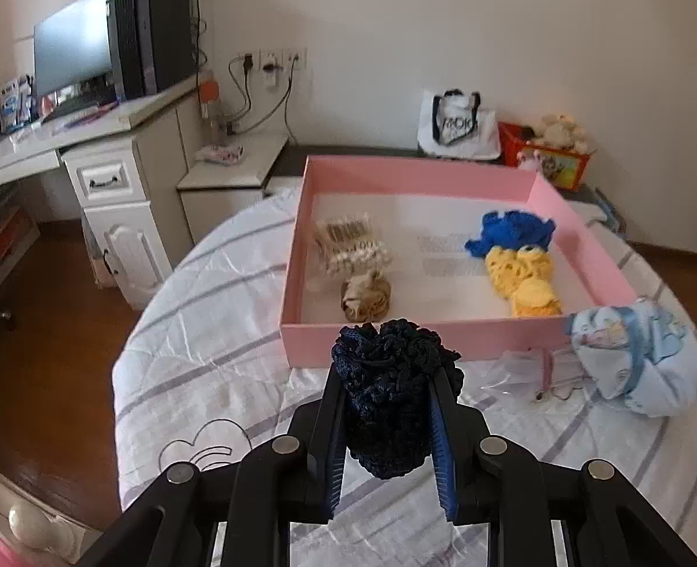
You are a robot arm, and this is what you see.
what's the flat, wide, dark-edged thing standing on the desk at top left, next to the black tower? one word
monitor
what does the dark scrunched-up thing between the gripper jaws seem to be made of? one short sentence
It looks like it's made of fabric or yarn.
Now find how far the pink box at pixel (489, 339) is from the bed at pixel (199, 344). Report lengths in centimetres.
23.9 centimeters.
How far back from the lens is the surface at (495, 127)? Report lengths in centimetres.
120.4 centimeters.
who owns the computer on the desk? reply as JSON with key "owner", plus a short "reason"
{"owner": null, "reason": "can't tell who owns it from a photo"}
